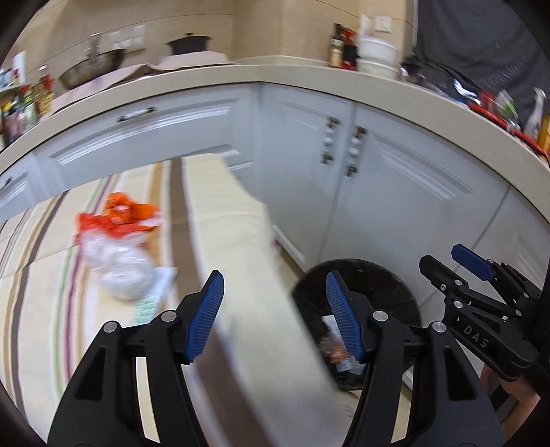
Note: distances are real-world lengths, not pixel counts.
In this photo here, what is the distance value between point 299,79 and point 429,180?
386 millimetres

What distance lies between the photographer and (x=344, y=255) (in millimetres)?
582

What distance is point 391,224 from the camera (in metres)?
0.41

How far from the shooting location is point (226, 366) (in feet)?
0.41

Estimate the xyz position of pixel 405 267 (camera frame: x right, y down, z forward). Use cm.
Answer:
(28.9, 10.0, 40.4)

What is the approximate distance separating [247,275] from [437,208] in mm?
347

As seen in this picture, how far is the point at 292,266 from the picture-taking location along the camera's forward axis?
93.7cm

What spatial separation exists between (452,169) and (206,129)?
0.68 metres

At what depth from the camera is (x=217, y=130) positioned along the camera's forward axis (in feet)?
2.15

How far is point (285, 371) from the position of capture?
0.409 ft

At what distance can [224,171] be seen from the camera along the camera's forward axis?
13.35 inches

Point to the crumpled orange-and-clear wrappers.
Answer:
(115, 248)

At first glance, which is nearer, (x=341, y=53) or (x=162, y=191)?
(x=162, y=191)

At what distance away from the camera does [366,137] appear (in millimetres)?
390

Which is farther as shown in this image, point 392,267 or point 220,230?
point 392,267

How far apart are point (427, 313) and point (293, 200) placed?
0.54 meters

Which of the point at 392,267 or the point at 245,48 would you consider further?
the point at 245,48

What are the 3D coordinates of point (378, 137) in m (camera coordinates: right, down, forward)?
(0.205, -0.169, 0.364)
